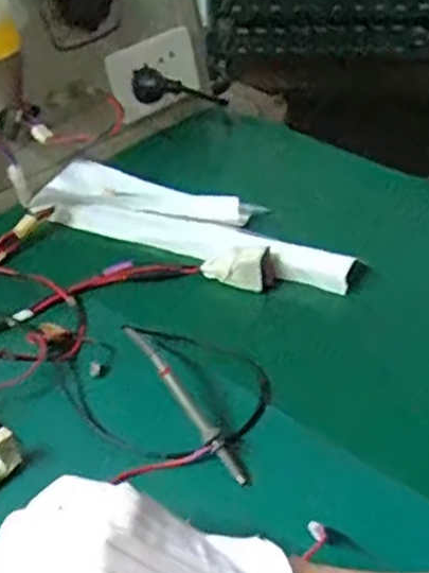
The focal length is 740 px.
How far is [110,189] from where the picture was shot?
29.45 inches

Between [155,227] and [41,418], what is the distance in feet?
0.81

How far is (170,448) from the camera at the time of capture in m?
0.48

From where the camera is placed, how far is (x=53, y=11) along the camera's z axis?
2.426 feet

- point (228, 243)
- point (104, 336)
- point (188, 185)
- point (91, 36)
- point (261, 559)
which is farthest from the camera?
point (188, 185)

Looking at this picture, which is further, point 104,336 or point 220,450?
point 104,336

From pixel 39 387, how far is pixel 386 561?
0.26m

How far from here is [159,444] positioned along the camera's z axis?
19.13 inches

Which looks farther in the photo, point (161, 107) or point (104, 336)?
point (161, 107)

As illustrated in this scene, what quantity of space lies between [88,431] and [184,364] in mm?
91

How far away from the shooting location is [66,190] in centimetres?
76.1

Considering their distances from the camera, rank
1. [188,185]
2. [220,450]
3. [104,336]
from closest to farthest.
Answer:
[220,450], [104,336], [188,185]

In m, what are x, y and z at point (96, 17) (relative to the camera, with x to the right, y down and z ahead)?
(-0.123, -0.281, 0.775)

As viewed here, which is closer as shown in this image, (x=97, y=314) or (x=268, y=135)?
(x=97, y=314)

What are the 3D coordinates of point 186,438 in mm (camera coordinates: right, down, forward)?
(-18, 100, 482)

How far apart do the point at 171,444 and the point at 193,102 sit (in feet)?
1.48

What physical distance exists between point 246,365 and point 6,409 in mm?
171

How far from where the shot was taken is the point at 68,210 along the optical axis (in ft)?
2.37

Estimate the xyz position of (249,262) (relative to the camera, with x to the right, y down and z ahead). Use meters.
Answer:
(0.028, -0.019, 0.605)

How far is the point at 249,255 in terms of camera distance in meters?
0.61

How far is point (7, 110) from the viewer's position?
0.71 meters

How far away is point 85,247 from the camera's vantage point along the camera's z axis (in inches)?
27.59
